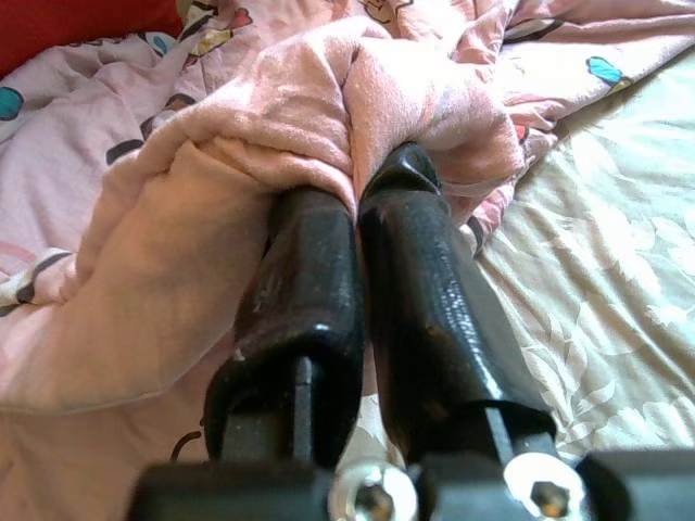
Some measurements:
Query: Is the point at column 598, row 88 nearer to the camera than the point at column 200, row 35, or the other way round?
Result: The point at column 598, row 88.
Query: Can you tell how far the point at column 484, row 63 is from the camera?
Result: Around 0.426 m.
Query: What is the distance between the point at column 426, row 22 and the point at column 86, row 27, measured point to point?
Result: Around 0.392 m.
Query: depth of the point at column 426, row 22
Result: Around 0.492 m.
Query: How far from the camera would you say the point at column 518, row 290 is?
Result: Around 0.372 m.
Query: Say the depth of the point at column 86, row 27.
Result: Around 0.500 m.
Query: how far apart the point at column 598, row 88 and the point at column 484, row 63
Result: Around 0.122 m.
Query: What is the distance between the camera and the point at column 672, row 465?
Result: Around 0.051 m.
